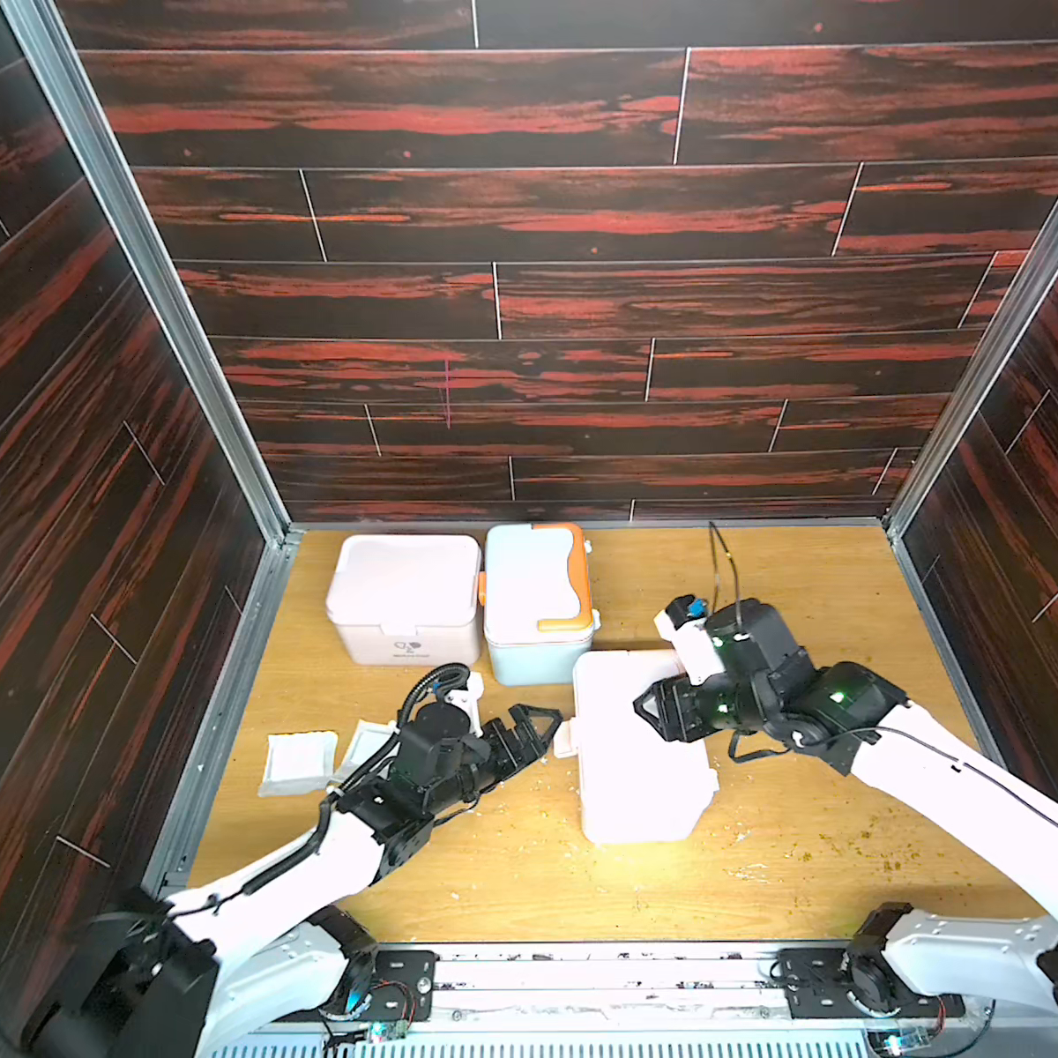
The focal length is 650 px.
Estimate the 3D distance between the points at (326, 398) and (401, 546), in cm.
26.9
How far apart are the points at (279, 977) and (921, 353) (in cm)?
113.7
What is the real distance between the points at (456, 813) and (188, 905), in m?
0.301
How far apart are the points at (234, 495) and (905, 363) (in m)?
1.126
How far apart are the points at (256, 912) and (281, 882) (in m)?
0.030
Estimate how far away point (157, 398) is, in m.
0.906
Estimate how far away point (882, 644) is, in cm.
106.8
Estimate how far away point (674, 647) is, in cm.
69.1
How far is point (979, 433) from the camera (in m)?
1.019
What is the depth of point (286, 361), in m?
0.980
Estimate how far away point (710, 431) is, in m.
1.082
